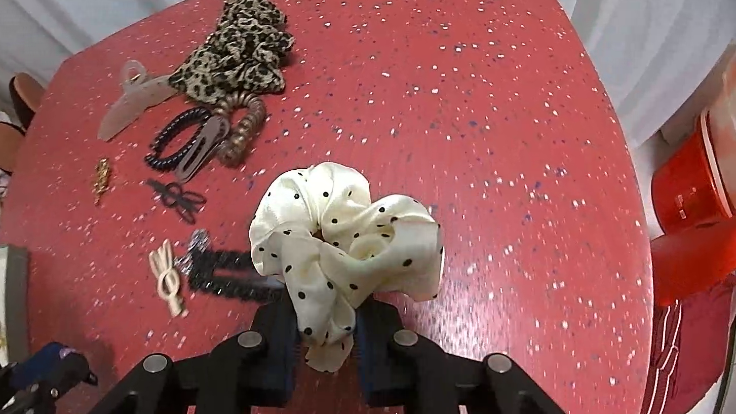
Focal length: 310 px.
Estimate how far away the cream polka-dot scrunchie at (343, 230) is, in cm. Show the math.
Physical size ~ 5.3 cm
Opposite edges: (287, 289), (409, 196)
Apparent size = sqrt((409 - 287)**2 + (289 - 196)**2) = 153 px
Distance = focal length * physical size / apparent size = 310 * 5.3 / 153 = 10.7 cm
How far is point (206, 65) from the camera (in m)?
0.210
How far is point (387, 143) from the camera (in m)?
0.189
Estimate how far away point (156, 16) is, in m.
0.328
